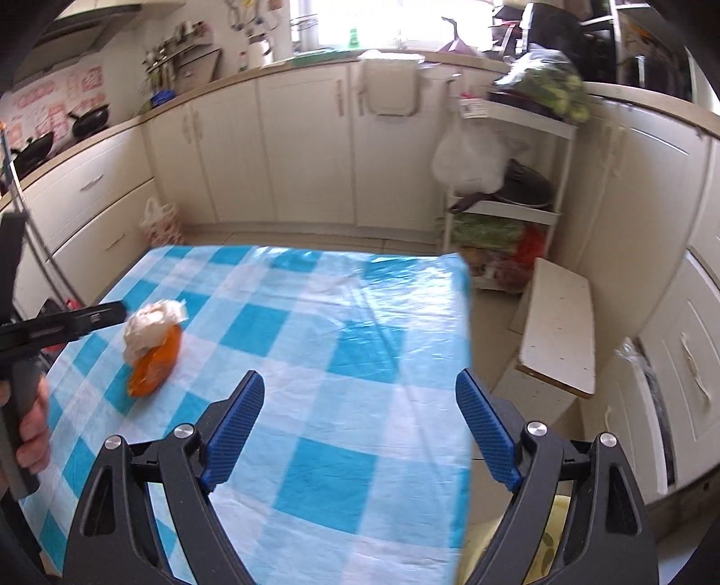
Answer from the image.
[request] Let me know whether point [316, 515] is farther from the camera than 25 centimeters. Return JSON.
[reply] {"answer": false}
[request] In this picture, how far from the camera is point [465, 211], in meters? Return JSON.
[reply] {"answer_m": 0.697}
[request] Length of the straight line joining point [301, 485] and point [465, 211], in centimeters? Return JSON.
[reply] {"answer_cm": 73.8}
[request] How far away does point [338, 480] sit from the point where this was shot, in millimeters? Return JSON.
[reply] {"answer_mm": 148}
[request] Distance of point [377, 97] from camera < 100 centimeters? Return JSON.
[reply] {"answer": true}
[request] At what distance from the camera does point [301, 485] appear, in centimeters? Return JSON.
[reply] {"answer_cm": 14.5}
